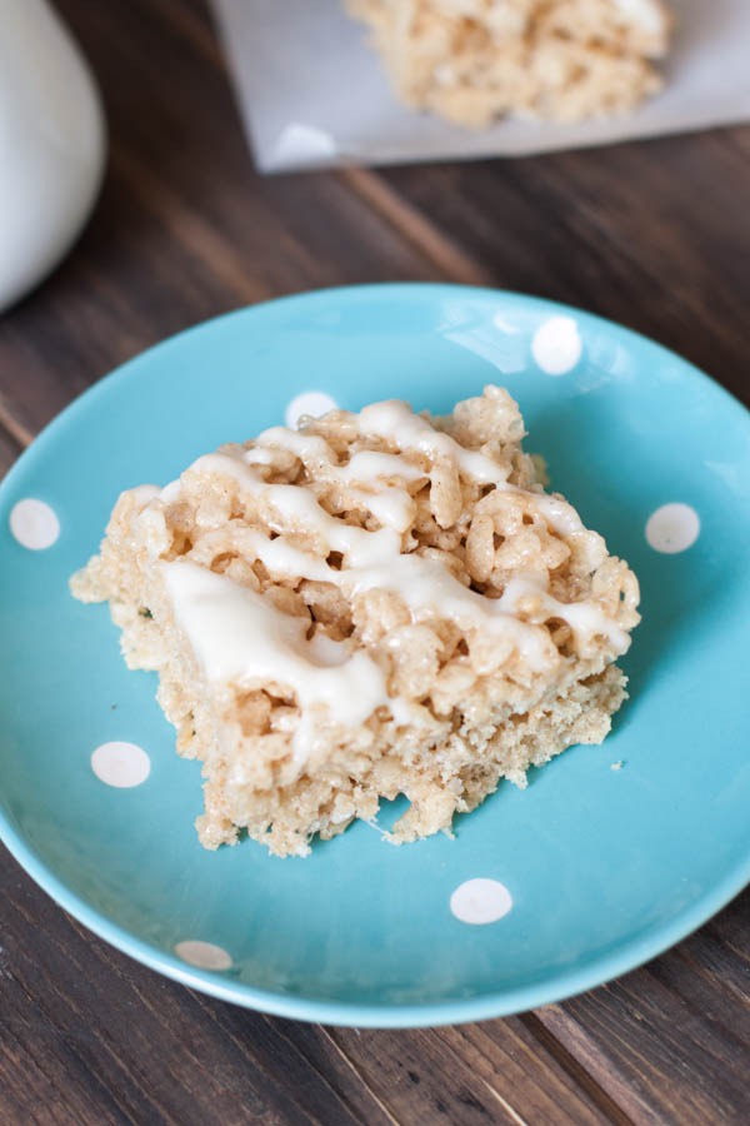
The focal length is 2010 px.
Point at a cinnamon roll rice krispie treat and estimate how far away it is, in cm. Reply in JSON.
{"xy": [366, 617], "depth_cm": 29.0}
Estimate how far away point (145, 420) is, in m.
0.340
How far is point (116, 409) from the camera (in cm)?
33.8
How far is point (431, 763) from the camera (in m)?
0.298
